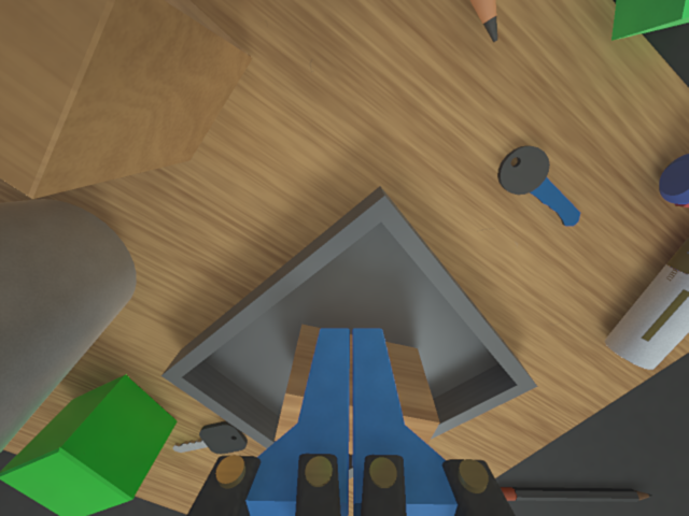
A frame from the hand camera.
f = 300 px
How far back from the lens is the block seen at 93,450?
approximately 14.9 cm
Give me the depth of the key seen at 535,182.
approximately 12.6 cm
Could you estimate how far the tray seen at 351,301 is from the camera?
approximately 15.2 cm
Where along the depth axis is the spot at 352,113, counting from the camera?
approximately 11.9 cm
How far into the scene is the pencil seen at 573,493, counting from the camera?
approximately 21.5 cm
